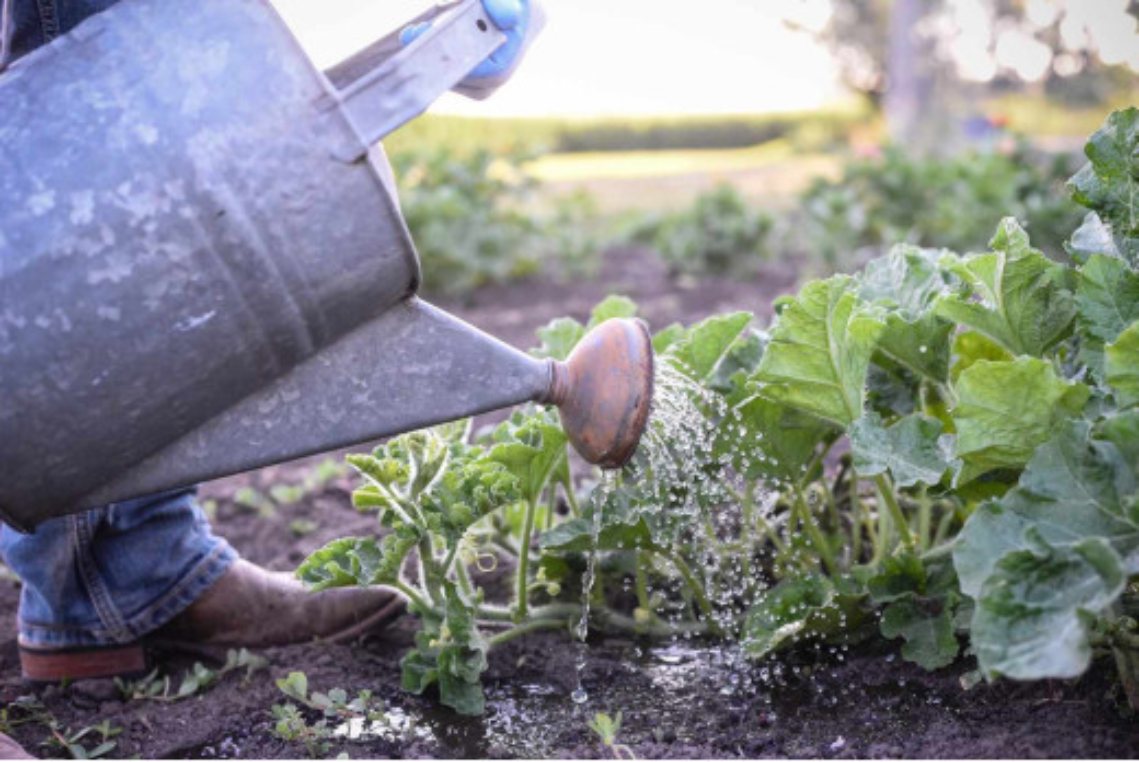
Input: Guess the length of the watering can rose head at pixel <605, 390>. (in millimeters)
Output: 94
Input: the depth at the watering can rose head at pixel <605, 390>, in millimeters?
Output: 1181
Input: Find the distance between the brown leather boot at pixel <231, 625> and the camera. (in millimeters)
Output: 1396
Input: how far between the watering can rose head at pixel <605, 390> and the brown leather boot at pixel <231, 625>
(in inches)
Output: 15.7
